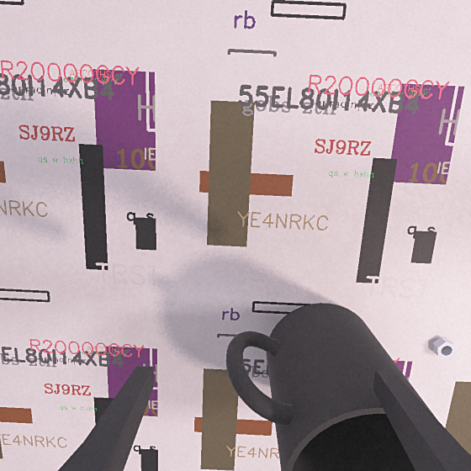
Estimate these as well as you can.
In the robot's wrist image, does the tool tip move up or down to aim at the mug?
down
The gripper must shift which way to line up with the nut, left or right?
right
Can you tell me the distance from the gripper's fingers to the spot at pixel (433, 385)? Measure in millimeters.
approximately 197 millimeters
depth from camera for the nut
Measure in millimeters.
approximately 253 millimeters
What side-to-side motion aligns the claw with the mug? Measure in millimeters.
right: 31 millimeters
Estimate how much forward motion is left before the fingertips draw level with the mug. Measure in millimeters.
approximately 17 millimeters
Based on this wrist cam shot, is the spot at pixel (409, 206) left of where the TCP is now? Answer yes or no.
no
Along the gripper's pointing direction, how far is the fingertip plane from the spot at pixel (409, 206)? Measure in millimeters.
approximately 106 millimeters
